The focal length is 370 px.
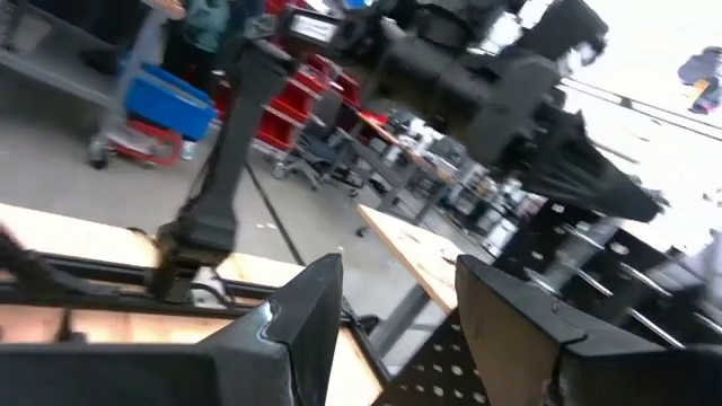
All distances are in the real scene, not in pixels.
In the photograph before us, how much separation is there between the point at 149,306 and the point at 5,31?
229.4 centimetres

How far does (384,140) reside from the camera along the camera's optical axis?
12.781 ft

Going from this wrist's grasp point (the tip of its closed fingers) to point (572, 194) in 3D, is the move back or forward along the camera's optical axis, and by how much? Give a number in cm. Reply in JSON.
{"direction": "forward", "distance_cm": 12.0}

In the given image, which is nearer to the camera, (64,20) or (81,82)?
(81,82)

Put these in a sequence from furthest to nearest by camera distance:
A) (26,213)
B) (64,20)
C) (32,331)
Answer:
(64,20)
(26,213)
(32,331)

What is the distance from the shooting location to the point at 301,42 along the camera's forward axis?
1.261 ft

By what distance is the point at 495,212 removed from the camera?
216.94 inches

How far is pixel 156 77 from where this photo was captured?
216.2 centimetres

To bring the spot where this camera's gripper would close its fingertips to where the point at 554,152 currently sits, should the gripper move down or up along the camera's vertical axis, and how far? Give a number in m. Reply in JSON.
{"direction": "up", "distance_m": 0.050}

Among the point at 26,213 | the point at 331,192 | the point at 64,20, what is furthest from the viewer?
the point at 331,192

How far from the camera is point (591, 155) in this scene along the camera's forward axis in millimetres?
219

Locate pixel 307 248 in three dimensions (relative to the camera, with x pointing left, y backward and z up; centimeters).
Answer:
(41.6, -271.2, -33.0)

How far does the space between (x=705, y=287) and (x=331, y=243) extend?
2.935m

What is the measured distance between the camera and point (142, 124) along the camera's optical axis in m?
2.127

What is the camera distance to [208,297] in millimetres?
552

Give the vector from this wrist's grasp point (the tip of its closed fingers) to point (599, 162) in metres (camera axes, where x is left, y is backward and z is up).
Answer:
(-0.134, -0.110, 0.044)

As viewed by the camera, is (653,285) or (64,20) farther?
(64,20)

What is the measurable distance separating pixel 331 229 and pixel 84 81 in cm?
205.9

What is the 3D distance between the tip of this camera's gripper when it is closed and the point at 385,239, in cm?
131.5

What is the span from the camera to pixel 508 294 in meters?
0.076

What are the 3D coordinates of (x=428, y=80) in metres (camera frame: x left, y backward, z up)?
(-0.048, -0.265, 0.091)

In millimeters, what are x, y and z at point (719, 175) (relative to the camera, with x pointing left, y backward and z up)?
(-3005, -3029, 246)

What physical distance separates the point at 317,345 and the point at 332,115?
3999mm

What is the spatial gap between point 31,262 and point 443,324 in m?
0.439

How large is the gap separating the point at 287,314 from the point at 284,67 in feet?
1.495

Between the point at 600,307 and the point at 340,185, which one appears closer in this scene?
the point at 600,307

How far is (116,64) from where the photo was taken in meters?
2.134
